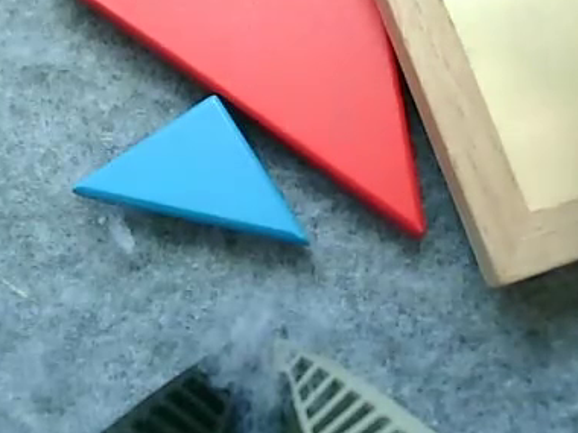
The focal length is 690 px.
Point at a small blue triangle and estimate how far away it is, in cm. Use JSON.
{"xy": [196, 172], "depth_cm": 13.1}
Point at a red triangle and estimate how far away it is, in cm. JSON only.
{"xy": [262, 6], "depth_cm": 13.4}
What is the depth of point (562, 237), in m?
0.121
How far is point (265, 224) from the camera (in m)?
0.129
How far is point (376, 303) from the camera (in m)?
0.135
